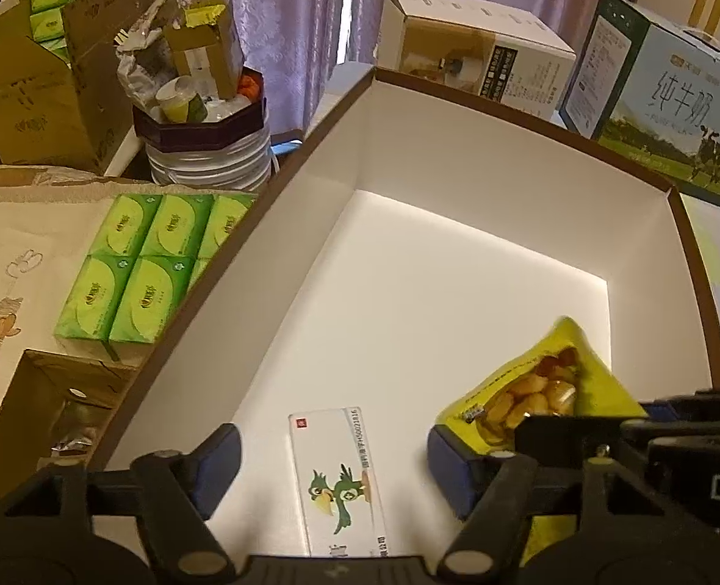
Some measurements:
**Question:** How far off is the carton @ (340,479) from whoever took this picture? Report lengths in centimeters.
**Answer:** 20.9 cm

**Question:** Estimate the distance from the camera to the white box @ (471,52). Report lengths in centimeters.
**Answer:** 38.0 cm

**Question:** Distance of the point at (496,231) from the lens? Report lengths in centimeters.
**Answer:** 37.0 cm

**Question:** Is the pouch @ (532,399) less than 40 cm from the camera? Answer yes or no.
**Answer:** Yes

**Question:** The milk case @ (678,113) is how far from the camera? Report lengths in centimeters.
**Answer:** 40.9 cm

